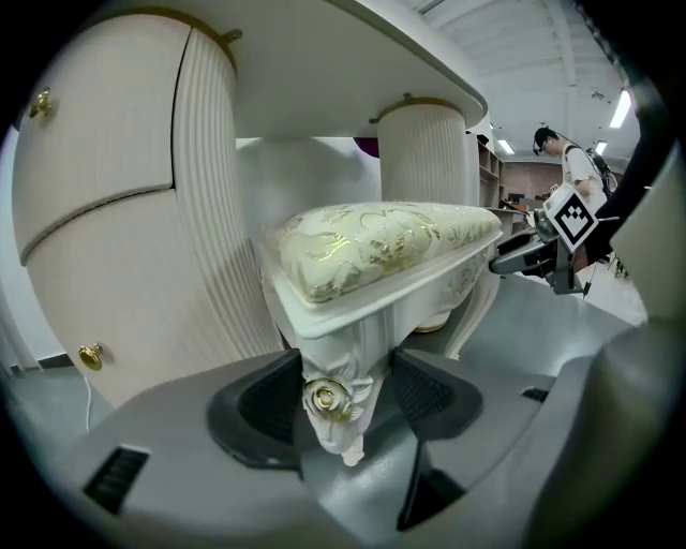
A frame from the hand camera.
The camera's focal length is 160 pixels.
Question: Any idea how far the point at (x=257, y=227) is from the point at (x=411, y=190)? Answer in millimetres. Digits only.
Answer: 547

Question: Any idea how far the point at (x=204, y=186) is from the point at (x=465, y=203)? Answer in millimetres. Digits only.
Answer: 582

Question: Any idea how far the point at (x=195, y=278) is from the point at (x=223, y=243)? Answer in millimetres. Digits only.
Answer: 59

